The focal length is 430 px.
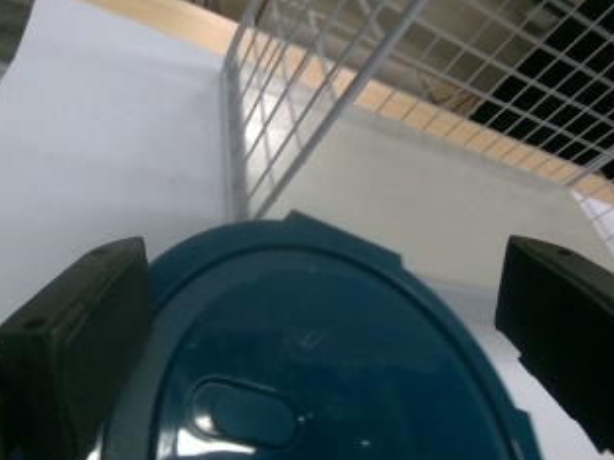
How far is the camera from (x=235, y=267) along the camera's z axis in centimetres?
14.0

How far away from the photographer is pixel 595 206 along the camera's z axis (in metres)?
0.539

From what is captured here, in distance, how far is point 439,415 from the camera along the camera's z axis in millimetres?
153

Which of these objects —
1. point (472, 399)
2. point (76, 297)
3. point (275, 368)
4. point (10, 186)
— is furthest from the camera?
point (10, 186)

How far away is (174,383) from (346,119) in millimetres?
259

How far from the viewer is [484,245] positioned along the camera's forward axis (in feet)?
1.053

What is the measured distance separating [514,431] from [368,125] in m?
0.238

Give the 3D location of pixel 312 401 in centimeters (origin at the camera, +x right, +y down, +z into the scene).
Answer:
(0.2, 5.7, 14.3)

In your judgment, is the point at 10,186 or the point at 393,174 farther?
the point at 393,174

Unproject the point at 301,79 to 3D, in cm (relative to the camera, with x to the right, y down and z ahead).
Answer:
(-0.5, -11.6, 33.1)

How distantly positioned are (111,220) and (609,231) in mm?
546

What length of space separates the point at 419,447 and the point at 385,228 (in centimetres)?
14.7

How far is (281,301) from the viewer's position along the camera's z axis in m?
0.144

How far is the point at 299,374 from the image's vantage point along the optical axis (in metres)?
0.142

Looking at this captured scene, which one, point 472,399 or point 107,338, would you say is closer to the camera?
point 107,338

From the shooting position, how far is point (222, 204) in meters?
0.233

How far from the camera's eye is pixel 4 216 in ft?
0.562

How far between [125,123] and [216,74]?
0.289 ft

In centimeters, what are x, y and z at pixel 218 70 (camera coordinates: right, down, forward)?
(-6.3, -11.2, 29.8)

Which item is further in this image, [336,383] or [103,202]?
[103,202]

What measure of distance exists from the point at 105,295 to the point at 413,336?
0.390 ft

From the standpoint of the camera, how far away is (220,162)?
0.250 m

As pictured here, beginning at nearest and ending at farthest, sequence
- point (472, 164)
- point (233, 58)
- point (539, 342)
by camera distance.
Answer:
point (539, 342)
point (233, 58)
point (472, 164)
